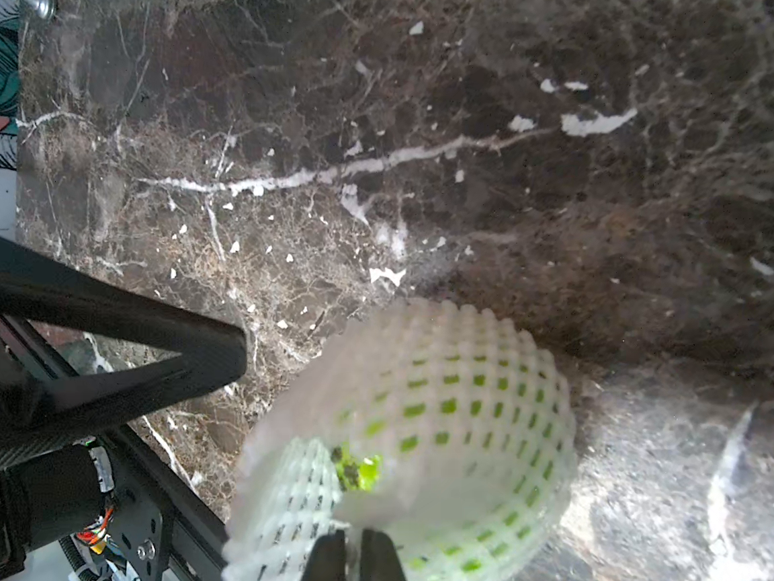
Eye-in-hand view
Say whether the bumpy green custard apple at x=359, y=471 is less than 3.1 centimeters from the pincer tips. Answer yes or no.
yes

